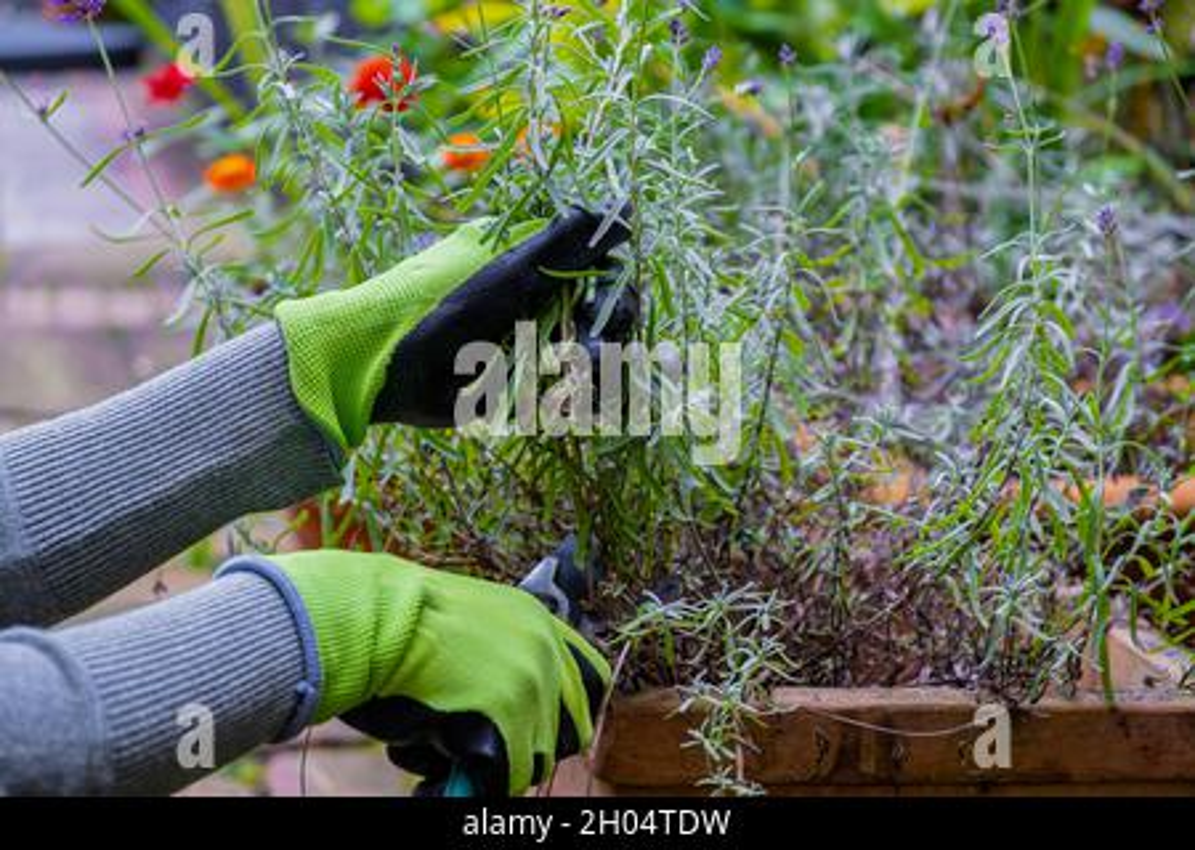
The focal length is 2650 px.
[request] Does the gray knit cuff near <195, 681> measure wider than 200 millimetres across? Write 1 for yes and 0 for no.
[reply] 0
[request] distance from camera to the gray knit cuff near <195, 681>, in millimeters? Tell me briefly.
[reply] The camera sees the gray knit cuff near <195, 681> at a depth of 1084 millimetres.
